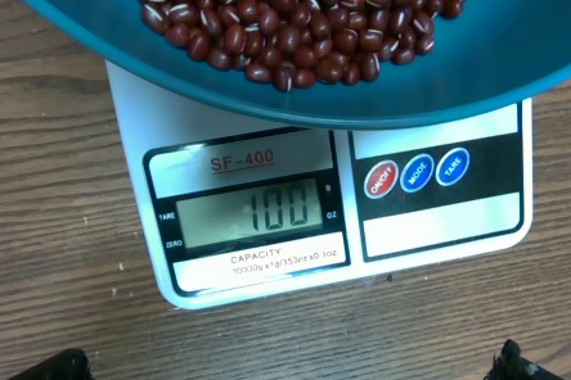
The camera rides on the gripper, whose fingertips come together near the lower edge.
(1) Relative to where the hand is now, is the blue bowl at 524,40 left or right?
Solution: right
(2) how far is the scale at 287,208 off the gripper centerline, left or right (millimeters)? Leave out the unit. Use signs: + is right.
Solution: -3
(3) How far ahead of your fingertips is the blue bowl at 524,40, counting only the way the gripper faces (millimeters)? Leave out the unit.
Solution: 40
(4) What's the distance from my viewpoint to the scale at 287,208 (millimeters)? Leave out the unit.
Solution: 157
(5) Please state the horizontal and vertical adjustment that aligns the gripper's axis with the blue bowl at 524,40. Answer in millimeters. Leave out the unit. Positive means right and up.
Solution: (55, 69)
